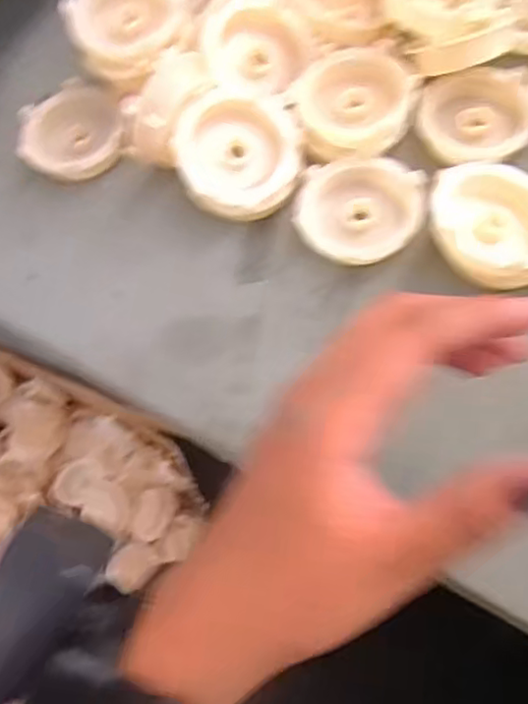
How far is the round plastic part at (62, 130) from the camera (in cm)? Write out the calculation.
Edges: (18, 132), (123, 132)
Actual size ≈ 5.8 cm
Apparent size = 123 - 18 = 105 px
Focal length ≈ 640 px
Depth = focal length * actual size / apparent size = 640 * 5.8 / 105 = 35.4 cm
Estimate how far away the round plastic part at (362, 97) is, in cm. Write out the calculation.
Edges: (290, 92), (416, 92)
Actual size ≈ 6.4 cm
Apparent size = 416 - 290 = 126 px
Depth = focal length * actual size / apparent size = 640 * 6.4 / 126 = 32.5 cm
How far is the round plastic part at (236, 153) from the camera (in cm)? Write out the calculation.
Edges: (236, 87), (236, 221)
Actual size ≈ 6.6 cm
Apparent size = 221 - 87 = 134 px
Depth = focal length * actual size / apparent size = 640 * 6.6 / 134 = 31.5 cm
